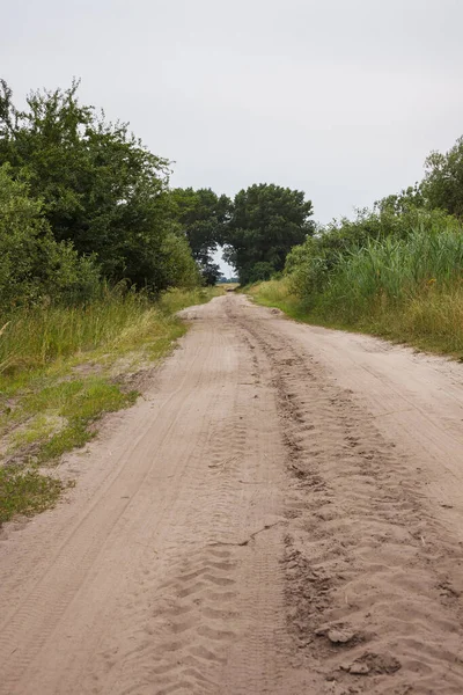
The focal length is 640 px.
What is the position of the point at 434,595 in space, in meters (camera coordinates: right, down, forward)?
(0.91, 1.12, 2.90)

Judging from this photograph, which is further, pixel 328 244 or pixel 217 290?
pixel 217 290

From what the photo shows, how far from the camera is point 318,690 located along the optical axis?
2.35 metres

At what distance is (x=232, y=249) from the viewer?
78.0 metres

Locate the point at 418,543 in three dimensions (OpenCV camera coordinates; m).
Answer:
(0.99, 1.04, 3.42)

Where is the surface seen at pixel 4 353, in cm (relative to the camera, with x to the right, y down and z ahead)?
(-370, 10, 1049)

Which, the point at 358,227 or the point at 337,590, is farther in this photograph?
the point at 358,227

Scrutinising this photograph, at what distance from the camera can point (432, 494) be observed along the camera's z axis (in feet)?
13.7

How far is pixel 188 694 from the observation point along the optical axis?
7.77 ft

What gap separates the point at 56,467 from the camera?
5.37 m

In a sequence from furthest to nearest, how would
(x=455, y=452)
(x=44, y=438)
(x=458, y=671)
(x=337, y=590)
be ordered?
1. (x=44, y=438)
2. (x=455, y=452)
3. (x=337, y=590)
4. (x=458, y=671)

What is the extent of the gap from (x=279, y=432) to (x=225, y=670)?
3.50 metres

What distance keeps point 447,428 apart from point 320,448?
1.32 m

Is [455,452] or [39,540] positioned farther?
[455,452]

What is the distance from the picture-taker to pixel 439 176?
130ft

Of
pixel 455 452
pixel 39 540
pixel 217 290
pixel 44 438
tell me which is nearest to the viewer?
pixel 39 540

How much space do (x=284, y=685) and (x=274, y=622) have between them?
420 millimetres

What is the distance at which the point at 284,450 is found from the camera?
539 cm

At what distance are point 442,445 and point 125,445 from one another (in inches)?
110

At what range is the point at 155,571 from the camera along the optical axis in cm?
335

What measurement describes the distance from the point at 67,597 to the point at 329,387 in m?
5.09

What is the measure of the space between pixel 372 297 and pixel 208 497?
1309cm

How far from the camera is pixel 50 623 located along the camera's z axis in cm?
294
